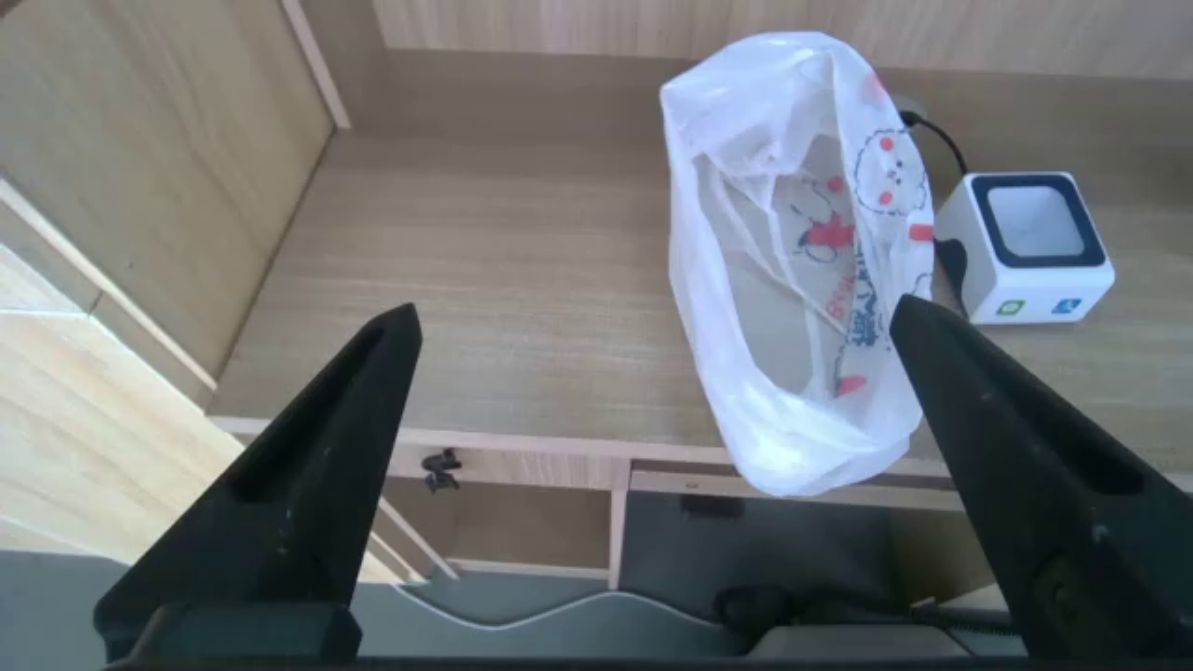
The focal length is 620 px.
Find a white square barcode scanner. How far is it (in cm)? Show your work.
Location: (1026, 260)
Edge pixels: (1024, 174), (1024, 323)
Apparent size = 323 - 174 = 149 px
Real size: about 12.1 cm
Distance = focal length * real size / apparent size = 620 * 12.1 / 149 = 50.3 cm
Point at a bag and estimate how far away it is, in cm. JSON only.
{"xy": [802, 198], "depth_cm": 56.9}
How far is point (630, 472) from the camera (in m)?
0.55
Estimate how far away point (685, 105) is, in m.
0.50
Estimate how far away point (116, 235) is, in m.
0.38
